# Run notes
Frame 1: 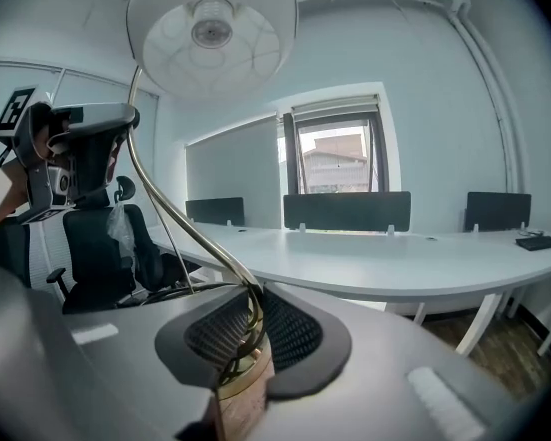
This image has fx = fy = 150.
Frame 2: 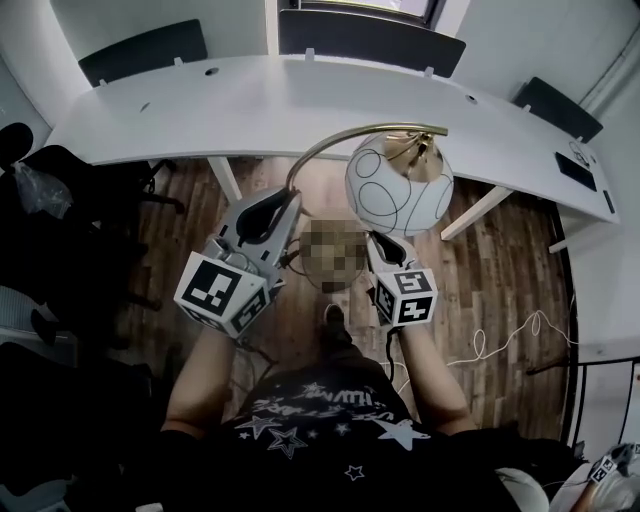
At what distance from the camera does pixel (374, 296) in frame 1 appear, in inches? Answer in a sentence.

It's about 14.0 inches away.

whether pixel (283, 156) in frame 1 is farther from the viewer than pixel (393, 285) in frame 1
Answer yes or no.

Yes

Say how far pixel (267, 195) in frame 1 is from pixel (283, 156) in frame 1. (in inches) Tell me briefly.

Roughly 14.6 inches in a straight line.

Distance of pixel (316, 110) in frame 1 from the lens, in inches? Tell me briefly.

About 40.0 inches from the camera.

